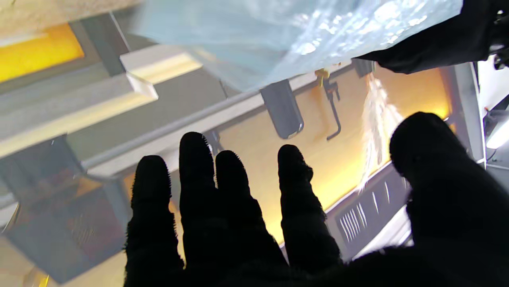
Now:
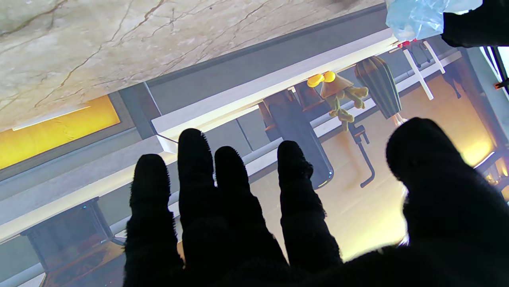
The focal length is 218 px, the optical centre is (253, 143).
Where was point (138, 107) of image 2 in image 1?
[104, 41]
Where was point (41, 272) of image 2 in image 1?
[13, 201]
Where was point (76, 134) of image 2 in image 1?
[35, 66]
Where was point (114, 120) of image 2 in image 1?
[78, 53]
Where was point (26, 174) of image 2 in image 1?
out of view
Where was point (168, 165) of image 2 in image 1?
[139, 106]
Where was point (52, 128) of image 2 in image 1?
[6, 57]
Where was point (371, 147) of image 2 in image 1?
[341, 104]
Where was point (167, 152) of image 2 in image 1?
[138, 93]
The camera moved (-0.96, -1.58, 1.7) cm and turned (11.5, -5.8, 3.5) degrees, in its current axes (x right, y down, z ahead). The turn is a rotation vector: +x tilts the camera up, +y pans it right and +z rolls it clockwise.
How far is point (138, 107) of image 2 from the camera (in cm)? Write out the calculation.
Match in image 1: (104, 41)
Lens distortion: small
Corrected for the turn = (104, 41) rotated by (-11.5, 5.8, -3.5) degrees = (138, 102)
Shift in y = 102 - 107 = -5 px, too small to triangulate
Depth by eye ≈ 45.3 cm
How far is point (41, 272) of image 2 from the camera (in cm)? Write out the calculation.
Match in image 1: (13, 201)
Lens distortion: too large to triangulate
Depth by eye ≈ 35.9 cm
